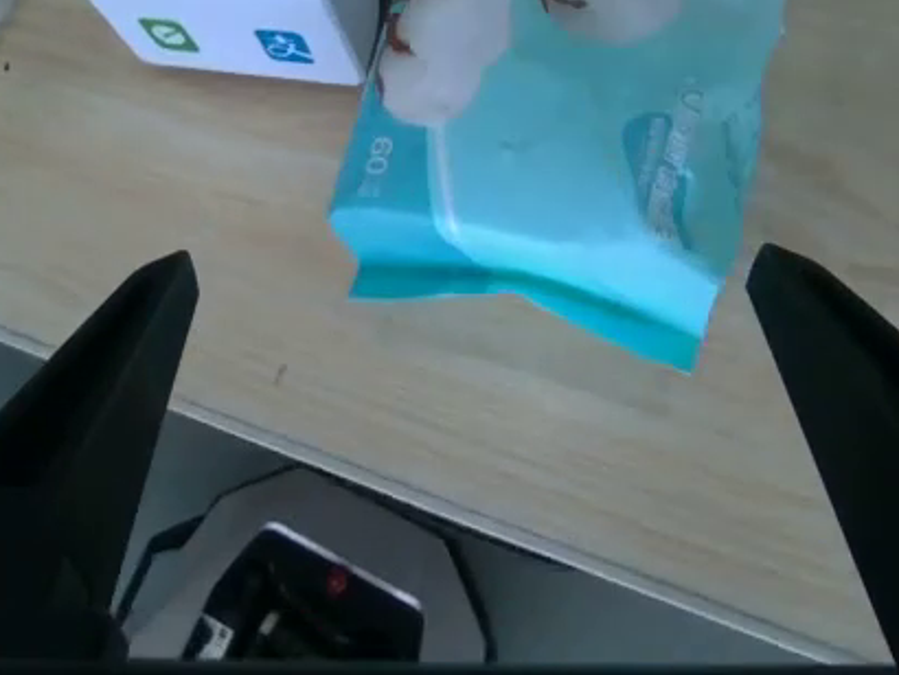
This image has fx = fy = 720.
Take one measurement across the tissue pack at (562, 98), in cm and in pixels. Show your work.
Real size ≈ 10.7 cm
Opposite edges: (374, 57), (757, 142)
Size in pixels = √((757 - 374)² + (142 - 57)²) = 392 px
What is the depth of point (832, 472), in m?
0.101
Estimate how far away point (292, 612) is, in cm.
86.0
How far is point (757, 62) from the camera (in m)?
0.188
